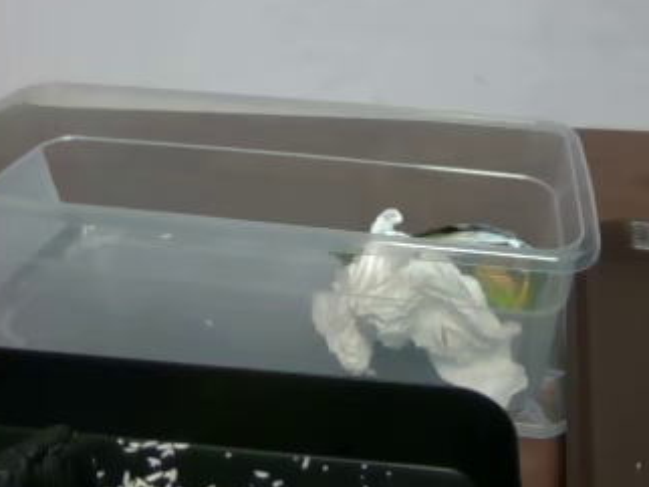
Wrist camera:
the black tray at <404, 439> distance (gripper tips):
198 mm
